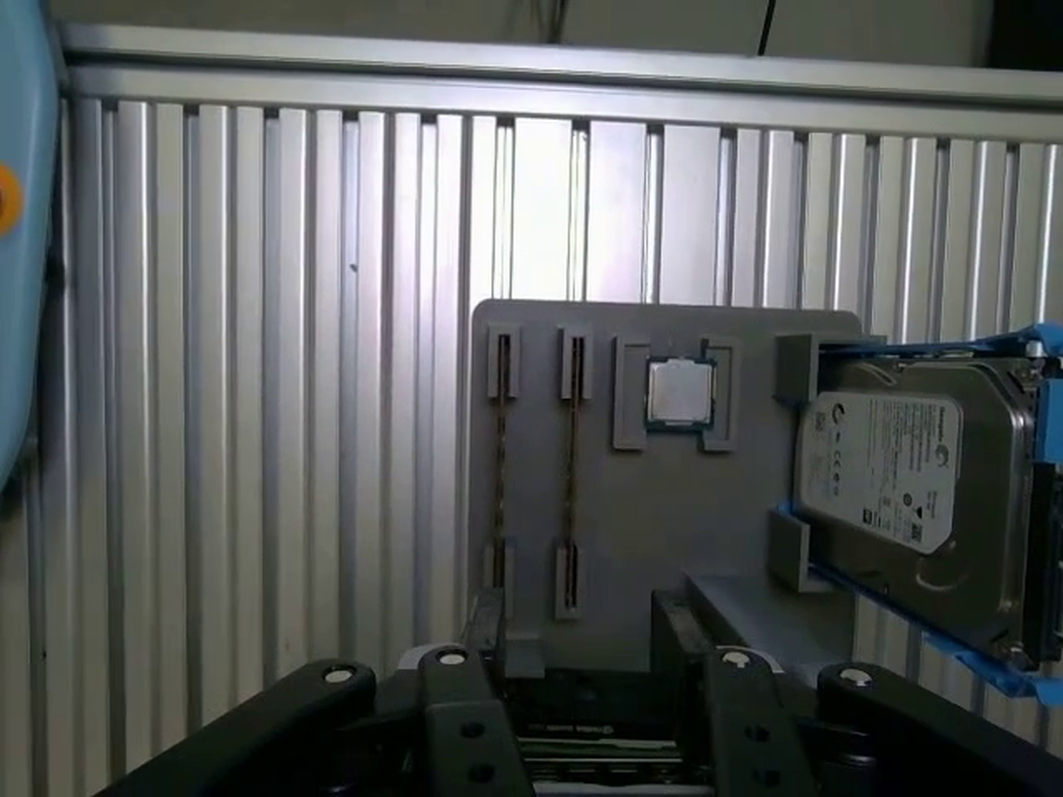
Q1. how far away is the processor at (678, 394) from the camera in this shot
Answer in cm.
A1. Depth: 33.1 centimetres.

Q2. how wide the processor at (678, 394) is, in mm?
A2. Looks like 33 millimetres.

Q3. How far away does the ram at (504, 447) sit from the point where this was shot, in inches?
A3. It's roughly 13.4 inches from the lens.

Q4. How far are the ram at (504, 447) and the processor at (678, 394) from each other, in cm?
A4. Roughly 9.3 centimetres.

